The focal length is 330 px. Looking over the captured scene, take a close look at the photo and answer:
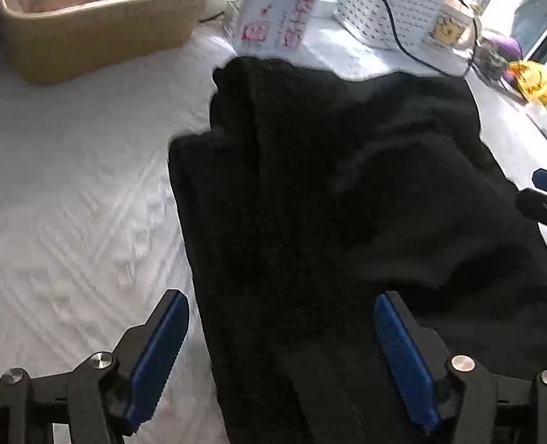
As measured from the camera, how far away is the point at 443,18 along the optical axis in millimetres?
309

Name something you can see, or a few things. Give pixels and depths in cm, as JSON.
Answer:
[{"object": "milk carton", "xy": [282, 1], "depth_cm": 21.5}, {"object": "black pants", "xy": [365, 206], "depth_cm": 15.3}]

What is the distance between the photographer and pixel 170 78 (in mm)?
199

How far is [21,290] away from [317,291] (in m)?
0.129

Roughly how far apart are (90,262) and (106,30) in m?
0.140

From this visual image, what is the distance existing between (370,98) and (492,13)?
1.953 metres

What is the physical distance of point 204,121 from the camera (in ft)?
0.616

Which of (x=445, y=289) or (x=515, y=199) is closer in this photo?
(x=445, y=289)

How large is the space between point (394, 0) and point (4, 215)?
365 mm

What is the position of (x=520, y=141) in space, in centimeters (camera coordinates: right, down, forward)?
(31.0, -9.9, 31.7)

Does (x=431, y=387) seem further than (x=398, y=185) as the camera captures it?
No

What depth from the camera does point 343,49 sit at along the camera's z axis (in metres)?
0.290

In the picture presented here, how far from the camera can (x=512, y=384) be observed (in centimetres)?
6.1

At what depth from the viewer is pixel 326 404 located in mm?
110

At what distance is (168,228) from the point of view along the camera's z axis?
0.482 feet

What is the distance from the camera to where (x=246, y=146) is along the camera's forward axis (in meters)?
0.169

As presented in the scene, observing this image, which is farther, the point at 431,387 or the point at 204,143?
the point at 204,143

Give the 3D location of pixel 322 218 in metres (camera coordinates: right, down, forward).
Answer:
(0.022, -0.002, 0.149)
